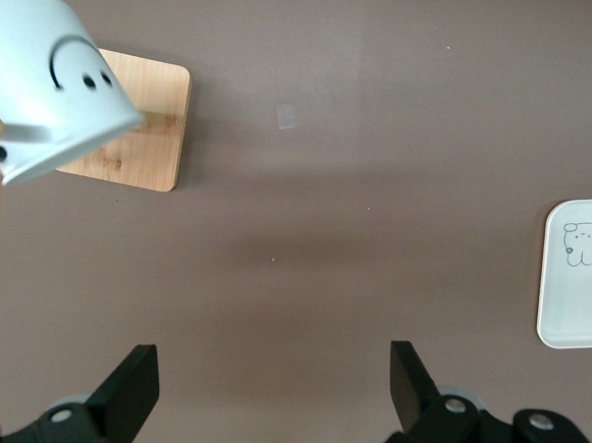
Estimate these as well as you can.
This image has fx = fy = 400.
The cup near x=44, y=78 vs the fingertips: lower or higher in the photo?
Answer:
higher
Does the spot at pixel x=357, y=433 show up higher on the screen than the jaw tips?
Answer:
no
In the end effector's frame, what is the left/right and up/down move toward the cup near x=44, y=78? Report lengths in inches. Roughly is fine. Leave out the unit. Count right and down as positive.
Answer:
(-5, -5)
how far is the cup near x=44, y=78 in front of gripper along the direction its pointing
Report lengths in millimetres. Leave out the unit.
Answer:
67
